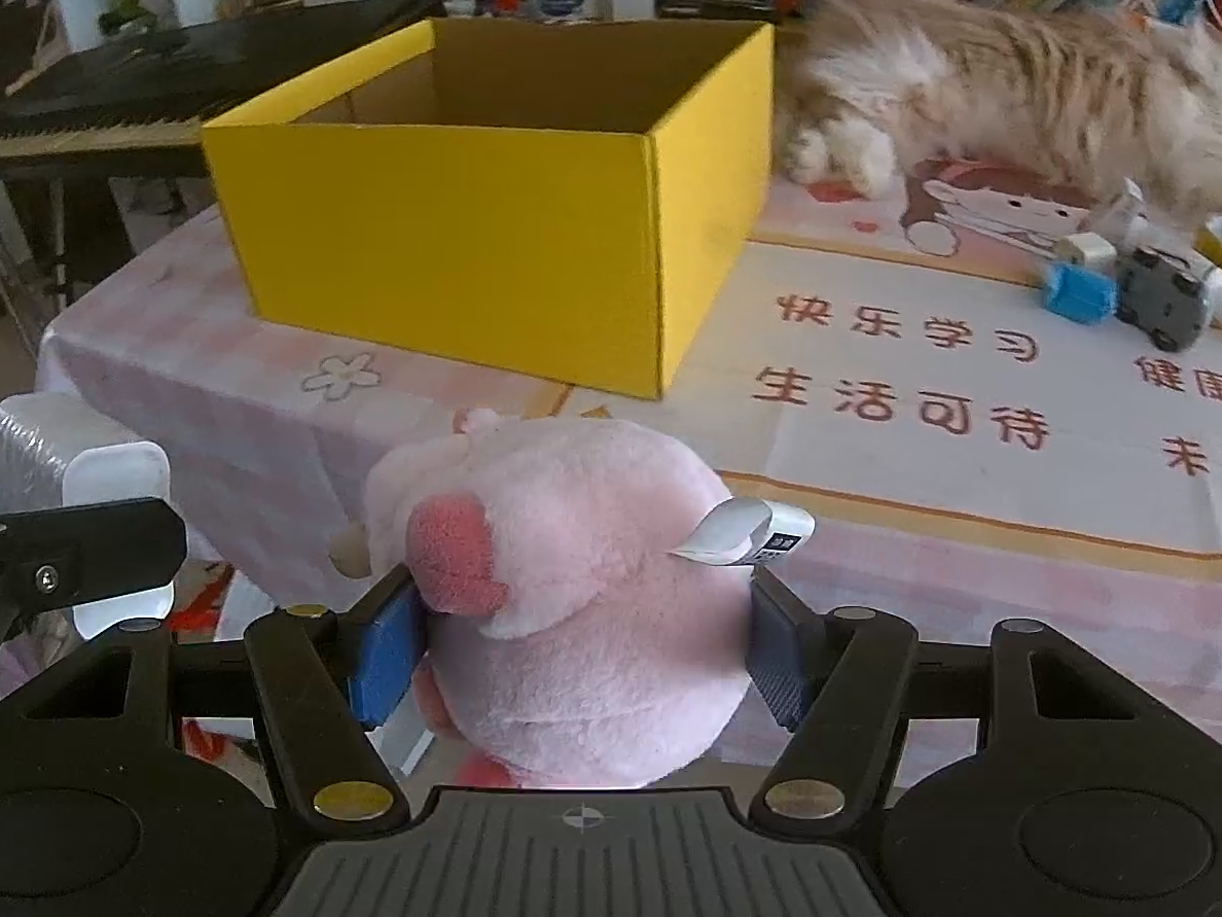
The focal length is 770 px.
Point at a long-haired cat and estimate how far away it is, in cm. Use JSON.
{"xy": [1049, 102], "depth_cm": 45.4}
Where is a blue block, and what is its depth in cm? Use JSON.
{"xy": [1080, 292], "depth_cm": 33.8}
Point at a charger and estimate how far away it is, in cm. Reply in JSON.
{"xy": [82, 472], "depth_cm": 12.8}
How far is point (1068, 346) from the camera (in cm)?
33.1
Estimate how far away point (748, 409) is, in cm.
31.5
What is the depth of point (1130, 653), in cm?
21.4
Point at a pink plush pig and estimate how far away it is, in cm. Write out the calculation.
Pixel: (566, 586)
Endpoints: (423, 598), (749, 598)
Size in the image = 749 - 423 = 326 px
True size ≈ 5.0 cm
Distance = focal length · true size / size in the image = 770 · 5.0 / 326 = 11.8 cm
